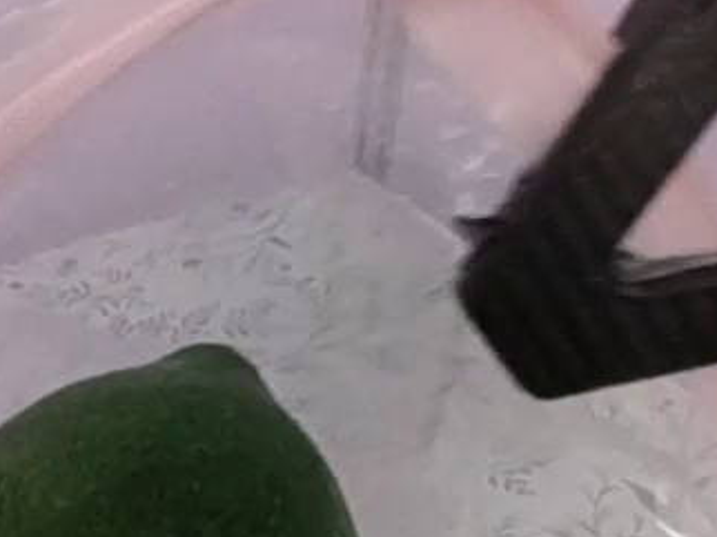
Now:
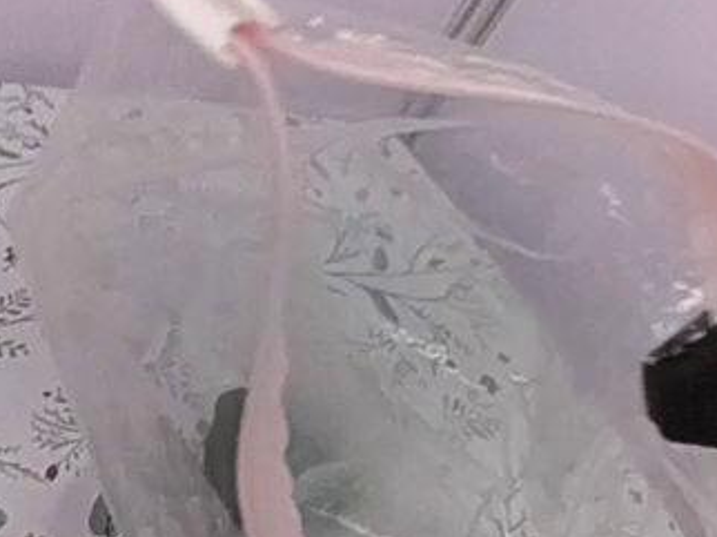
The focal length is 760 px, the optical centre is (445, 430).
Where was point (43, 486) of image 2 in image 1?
out of view
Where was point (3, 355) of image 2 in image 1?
out of view
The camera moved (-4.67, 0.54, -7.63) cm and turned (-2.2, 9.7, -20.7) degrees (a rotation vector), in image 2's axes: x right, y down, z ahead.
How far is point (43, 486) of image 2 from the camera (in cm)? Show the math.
In image 1: out of view, so can't triangulate
Depth by eye ~ 30.1 cm
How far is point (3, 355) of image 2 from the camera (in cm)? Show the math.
In image 1: out of view, so can't triangulate
Depth by eye ~ 32.7 cm
